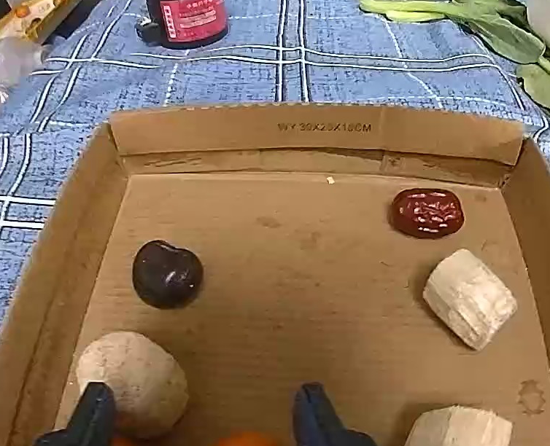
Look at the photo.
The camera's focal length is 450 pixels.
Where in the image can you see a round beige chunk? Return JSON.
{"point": [135, 383]}
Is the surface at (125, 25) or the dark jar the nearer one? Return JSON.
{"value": "dark jar"}
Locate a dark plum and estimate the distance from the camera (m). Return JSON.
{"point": [168, 274], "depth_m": 0.159}
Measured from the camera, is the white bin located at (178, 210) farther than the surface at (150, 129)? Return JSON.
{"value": null}
